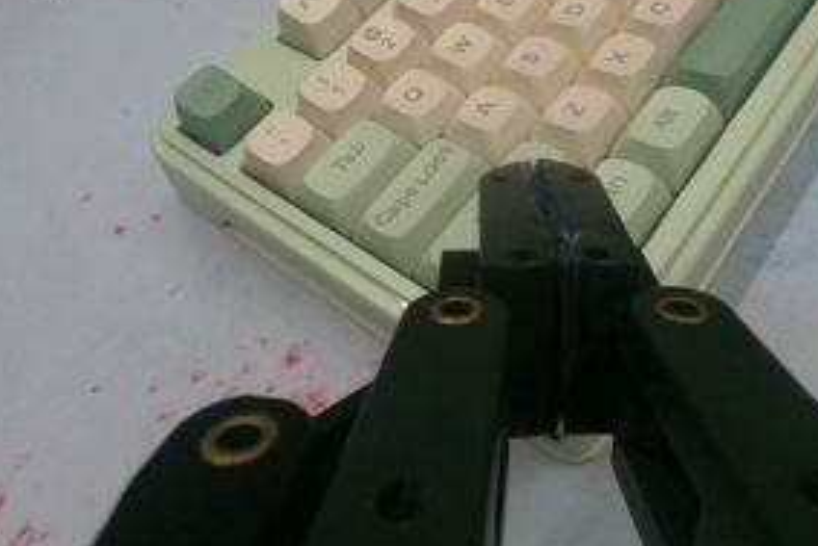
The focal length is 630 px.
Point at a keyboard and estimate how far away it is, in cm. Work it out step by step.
Position in the image: (617, 41)
Edge pixels: (163, 121), (807, 121)
Size in pixels = 807 − 163 = 644 px
True size ≈ 16.6 cm
Distance from the camera = focal length × true size / size in pixels = 630 × 16.6 / 644 = 16.2 cm
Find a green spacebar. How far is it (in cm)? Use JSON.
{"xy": [726, 56], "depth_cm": 14.4}
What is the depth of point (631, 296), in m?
0.087
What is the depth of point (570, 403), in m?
0.091
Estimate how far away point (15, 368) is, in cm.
17.4
